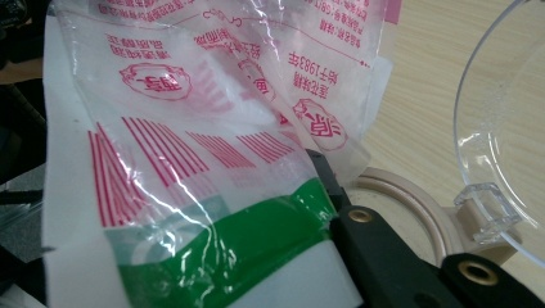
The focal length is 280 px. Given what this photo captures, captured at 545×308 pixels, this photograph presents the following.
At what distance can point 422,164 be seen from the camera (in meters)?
0.23

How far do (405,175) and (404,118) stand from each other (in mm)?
66

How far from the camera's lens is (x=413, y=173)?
22.9 cm

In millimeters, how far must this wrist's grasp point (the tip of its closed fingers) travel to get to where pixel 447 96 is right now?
237

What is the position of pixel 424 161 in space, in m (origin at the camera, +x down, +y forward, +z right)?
(0.006, 0.235, 0.129)

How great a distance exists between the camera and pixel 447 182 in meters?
0.22

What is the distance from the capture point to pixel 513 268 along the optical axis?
0.17 m

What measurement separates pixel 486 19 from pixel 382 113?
0.659ft

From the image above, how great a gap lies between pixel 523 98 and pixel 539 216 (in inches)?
4.80

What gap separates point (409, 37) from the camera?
344mm

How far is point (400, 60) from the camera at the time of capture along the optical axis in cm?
32.1

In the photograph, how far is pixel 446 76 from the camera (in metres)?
0.29

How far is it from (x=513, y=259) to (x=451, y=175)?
0.07 m

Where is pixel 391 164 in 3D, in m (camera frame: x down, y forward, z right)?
(0.010, 0.239, 0.102)

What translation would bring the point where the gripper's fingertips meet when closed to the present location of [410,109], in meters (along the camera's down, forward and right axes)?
(-0.050, 0.160, 0.127)

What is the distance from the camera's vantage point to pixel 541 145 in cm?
22.1

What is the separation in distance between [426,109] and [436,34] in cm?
13.5

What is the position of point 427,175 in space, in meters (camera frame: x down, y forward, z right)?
(0.017, 0.226, 0.126)

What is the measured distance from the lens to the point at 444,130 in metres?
0.25

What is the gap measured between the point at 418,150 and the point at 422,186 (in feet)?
0.12
